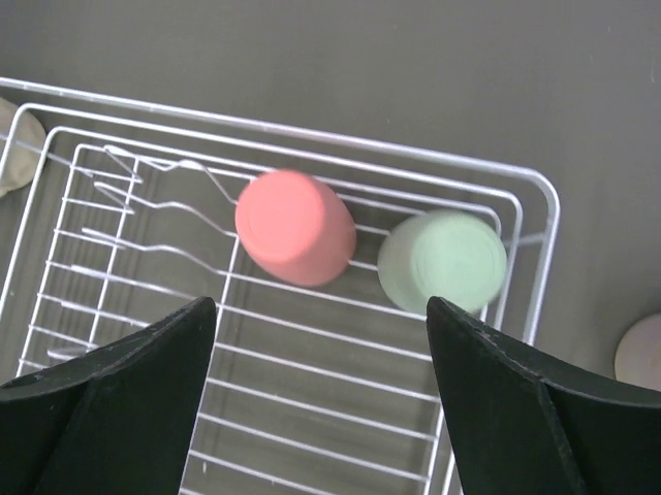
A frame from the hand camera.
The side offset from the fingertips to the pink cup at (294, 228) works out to 16 mm left.
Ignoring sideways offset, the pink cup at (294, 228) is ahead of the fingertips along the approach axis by 73 mm.
